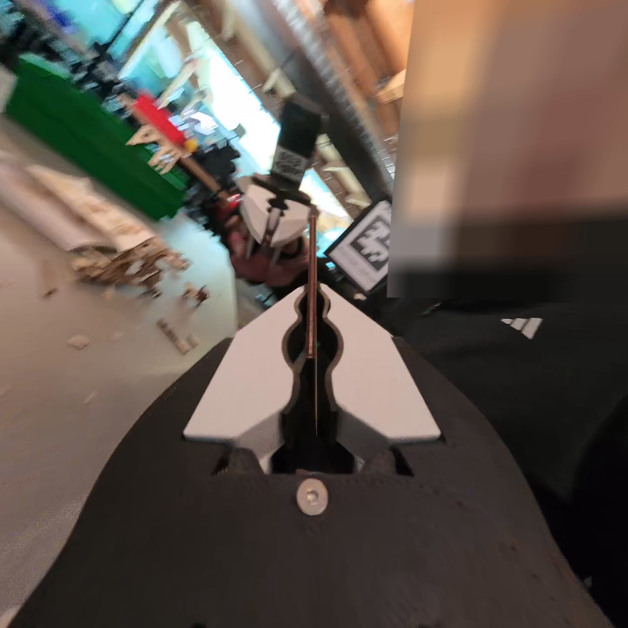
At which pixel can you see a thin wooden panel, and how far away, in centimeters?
(312, 288), 12.5 centimeters

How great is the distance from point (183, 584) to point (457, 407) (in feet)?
0.220

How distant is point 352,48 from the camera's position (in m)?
3.486

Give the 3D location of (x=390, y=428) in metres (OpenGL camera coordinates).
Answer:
(0.019, -0.028, -0.065)

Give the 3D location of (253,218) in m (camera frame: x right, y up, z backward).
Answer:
(-0.048, 0.077, -0.212)

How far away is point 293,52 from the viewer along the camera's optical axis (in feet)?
11.682

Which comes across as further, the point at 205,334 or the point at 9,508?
the point at 205,334

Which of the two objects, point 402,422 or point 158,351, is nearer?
point 402,422

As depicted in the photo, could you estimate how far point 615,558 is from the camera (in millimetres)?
193

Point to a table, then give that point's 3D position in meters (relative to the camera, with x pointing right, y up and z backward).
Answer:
(51, 374), at (-0.193, -0.044, -0.194)

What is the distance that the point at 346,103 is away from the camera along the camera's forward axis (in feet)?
11.523

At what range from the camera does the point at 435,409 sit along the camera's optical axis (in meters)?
0.069

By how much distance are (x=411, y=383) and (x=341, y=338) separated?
0.028 metres

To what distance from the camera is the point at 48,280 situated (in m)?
0.253

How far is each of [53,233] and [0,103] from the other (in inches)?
15.96

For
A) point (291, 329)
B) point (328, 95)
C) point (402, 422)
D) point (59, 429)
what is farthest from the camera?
point (328, 95)

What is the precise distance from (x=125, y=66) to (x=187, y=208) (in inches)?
128.82

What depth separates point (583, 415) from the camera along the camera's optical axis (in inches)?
9.08

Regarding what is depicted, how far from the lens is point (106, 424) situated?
0.196 m
